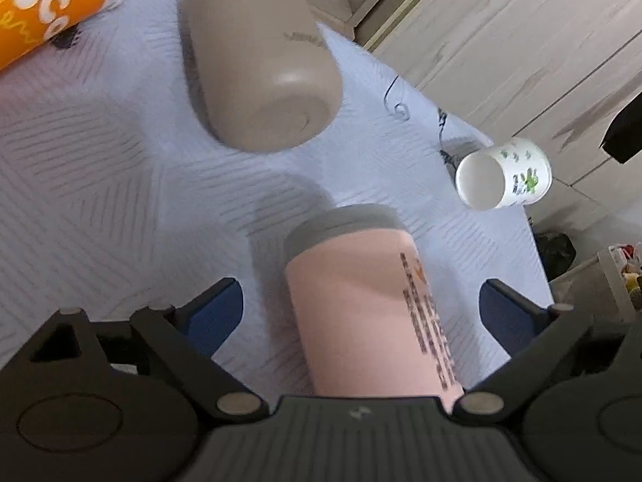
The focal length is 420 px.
Input: Give your best guess for how wide the white floral paper cup at pixel <505, 175> is. (Unit: cm)
Output: approximately 5.4 cm
Input: Of the pink cup at pixel <369, 310> and the beige tumbler at pixel <258, 55>, which sits deeper in the scene?
Output: the beige tumbler
Input: Any idea how far the white floral paper cup at pixel <505, 175> is from the pale striped cloth at pixel <47, 188> (cm)?
Output: approximately 32.4 cm
